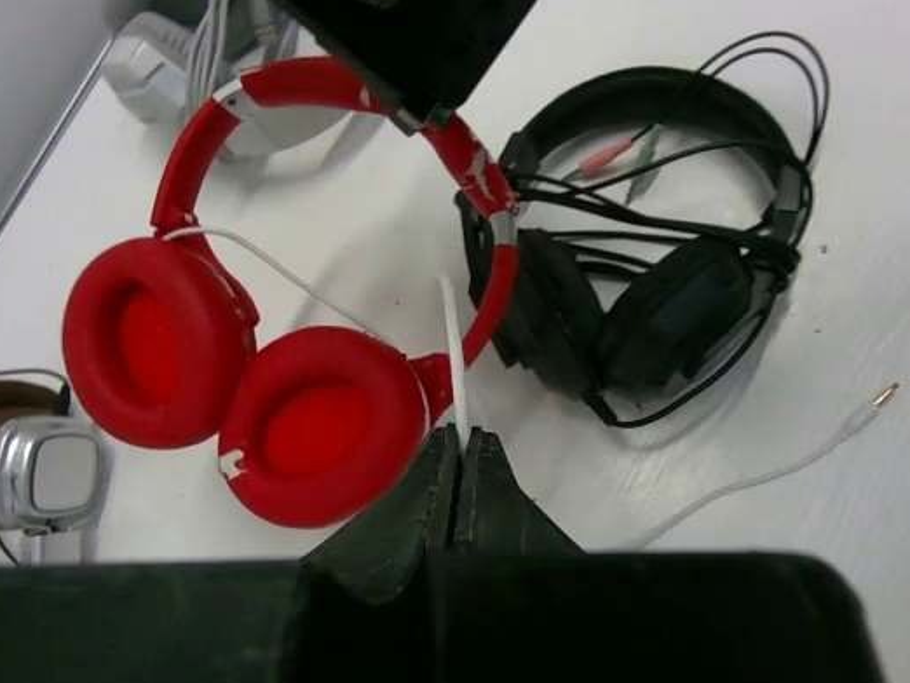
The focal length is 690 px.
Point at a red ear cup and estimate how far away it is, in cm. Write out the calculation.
Pixel: (156, 335)
Opposite edges: (109, 431), (196, 256)
Size in pixels = √((196 − 109)² + (431 − 256)²) = 195 px
Real size ≈ 8.4 cm
Distance from the camera = focal length × real size / size in pixels = 690 × 8.4 / 195 = 29.7 cm
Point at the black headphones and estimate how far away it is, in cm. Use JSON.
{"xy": [691, 312], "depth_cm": 30.2}
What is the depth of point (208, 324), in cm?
28.4
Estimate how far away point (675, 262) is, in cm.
30.8
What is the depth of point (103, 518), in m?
0.439
